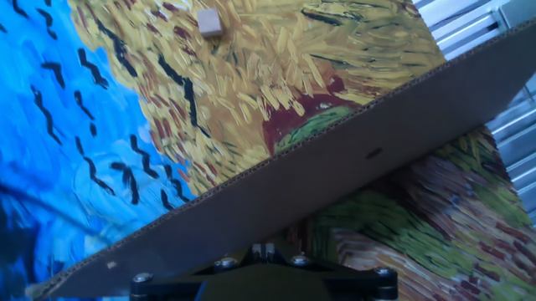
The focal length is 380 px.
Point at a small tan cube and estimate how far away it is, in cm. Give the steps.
Position in the image: (211, 29)
Edges: (198, 25), (219, 21)
Span in the image = sqrt((219 - 198)^2 + (25 - 21)^2) = 21 px
True span: about 3.0 cm
Distance from the camera = focal length * true span / span in the image = 380 * 3.0 / 21 = 54.3 cm
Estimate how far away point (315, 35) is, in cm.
56.2
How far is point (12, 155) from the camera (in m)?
0.561
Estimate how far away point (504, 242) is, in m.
0.584
